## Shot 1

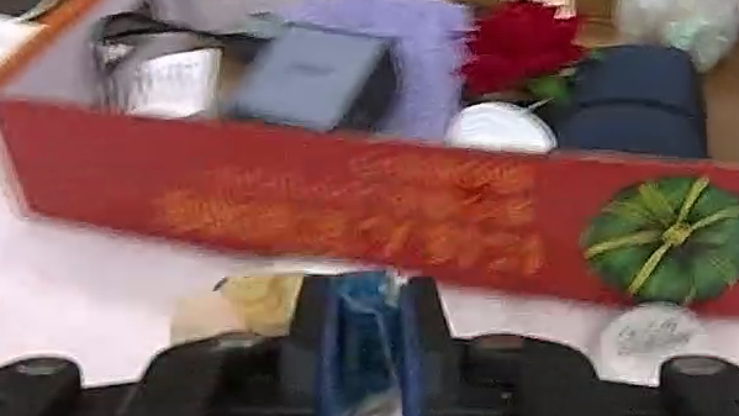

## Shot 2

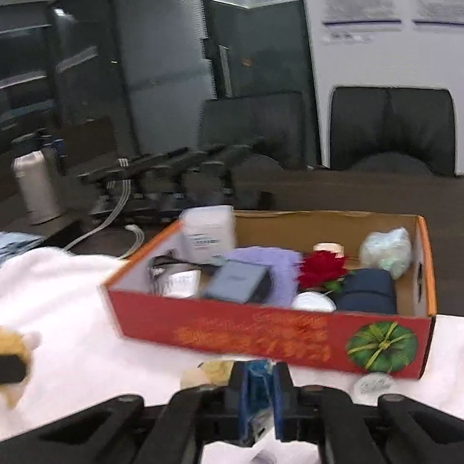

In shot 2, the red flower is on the right.
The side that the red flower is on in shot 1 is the right.
